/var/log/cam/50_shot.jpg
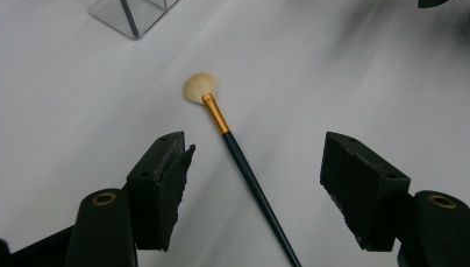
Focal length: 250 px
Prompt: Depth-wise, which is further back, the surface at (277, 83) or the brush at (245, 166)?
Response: the surface at (277, 83)

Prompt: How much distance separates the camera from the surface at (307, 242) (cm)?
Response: 17.2 cm

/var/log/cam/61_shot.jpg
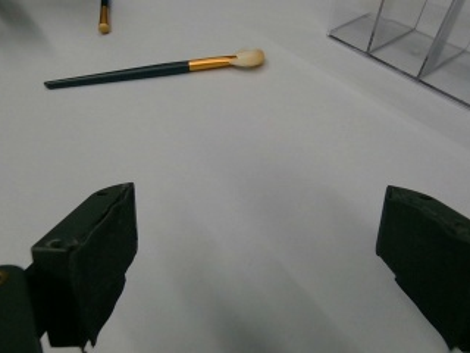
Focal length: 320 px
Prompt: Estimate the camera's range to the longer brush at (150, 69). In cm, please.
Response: 22.9 cm

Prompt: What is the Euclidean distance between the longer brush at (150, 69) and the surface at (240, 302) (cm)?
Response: 17.4 cm

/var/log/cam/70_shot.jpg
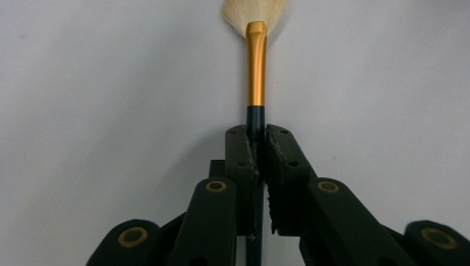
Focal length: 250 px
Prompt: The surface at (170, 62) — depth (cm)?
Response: 11.1 cm

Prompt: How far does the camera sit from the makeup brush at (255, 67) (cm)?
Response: 9.3 cm

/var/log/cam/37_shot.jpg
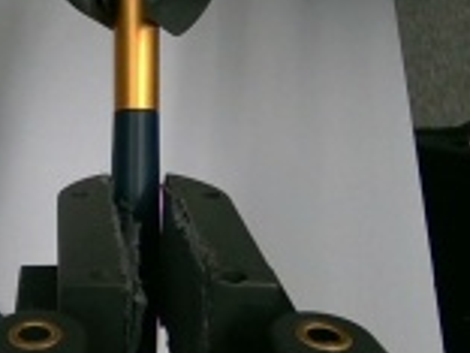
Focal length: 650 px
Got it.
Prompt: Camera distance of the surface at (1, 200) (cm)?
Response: 21.2 cm

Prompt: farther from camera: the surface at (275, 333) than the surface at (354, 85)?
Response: no

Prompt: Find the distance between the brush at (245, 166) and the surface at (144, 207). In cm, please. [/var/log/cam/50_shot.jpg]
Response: 11.6 cm

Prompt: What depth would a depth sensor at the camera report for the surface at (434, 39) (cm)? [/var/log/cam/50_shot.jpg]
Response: 24.7 cm

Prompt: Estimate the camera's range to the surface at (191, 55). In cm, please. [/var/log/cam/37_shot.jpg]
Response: 26.2 cm

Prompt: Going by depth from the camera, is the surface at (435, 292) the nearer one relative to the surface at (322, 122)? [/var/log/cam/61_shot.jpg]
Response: yes

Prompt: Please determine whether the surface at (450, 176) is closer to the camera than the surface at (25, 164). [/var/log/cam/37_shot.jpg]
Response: no

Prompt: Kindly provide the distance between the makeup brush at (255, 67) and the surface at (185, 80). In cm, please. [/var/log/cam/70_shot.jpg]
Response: 3.5 cm

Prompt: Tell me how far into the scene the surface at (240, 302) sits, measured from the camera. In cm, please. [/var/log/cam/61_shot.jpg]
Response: 13.1 cm

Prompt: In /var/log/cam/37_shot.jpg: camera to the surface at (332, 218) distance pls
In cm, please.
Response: 24.1 cm

